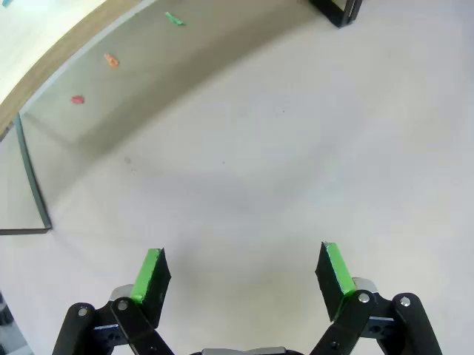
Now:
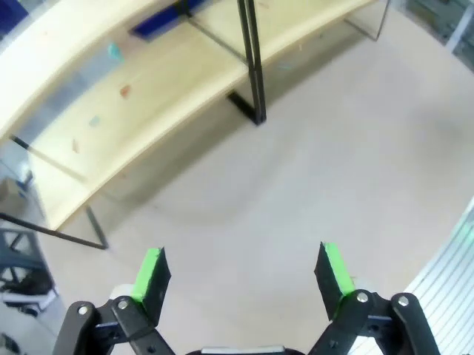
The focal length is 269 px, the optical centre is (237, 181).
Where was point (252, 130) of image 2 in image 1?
[327, 33]
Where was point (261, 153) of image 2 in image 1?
[344, 76]
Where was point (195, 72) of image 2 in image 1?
out of view
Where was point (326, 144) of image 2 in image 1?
[448, 87]
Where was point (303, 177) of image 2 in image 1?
[415, 136]
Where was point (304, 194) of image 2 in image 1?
[414, 169]
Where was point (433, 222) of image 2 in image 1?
out of view
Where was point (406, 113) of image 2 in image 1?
out of view
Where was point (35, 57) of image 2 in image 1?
out of view
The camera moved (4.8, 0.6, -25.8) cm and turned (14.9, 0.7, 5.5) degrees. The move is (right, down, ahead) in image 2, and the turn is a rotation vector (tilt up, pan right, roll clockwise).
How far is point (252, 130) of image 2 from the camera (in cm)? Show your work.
Match in image 1: (327, 33)
Lens distortion: too large to triangulate
Estimated depth ≈ 53.1 cm
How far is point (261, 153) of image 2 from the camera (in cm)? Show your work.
Match in image 1: (344, 76)
Lens distortion: too large to triangulate
Estimated depth ≈ 51.3 cm
